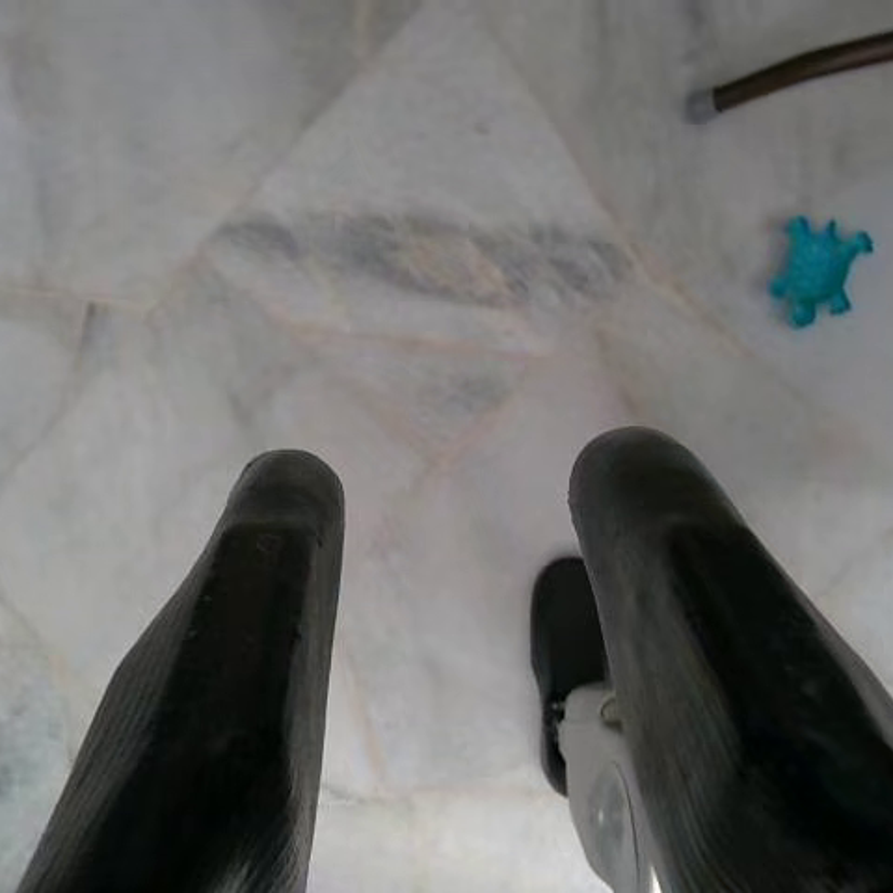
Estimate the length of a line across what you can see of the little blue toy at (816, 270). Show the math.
True size ≈ 9.3 cm
Endpoints: (795, 328), (835, 222)
Apparent size = √((835 - 795)² + (328 - 222)²) = 113 px
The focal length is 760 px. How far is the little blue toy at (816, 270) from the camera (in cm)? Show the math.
Depth = focal length × true size / apparent size = 760 × 9.3 / 113 = 62.5 cm
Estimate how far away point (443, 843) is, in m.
0.641
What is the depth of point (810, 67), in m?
0.566
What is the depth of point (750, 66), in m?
0.649
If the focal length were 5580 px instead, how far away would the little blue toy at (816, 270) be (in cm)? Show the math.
Depth = focal length × true size / apparent size = 5580 × 9.3 / 113 = 459.2 cm
